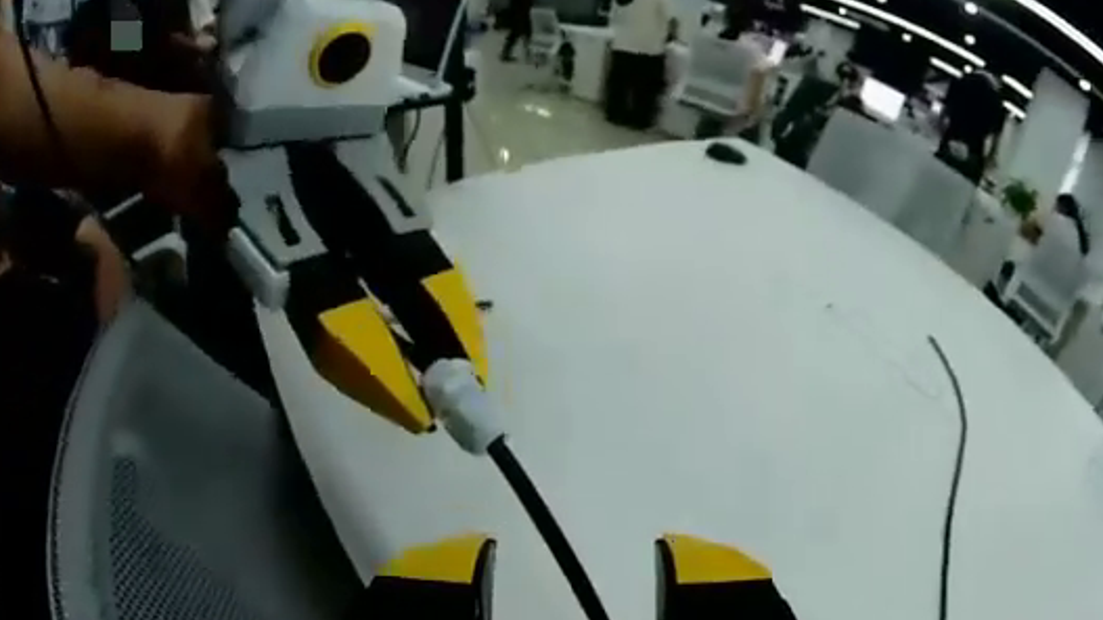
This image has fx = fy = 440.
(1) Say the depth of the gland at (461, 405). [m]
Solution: around 0.136 meters
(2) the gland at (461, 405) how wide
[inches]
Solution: around 0.7 inches
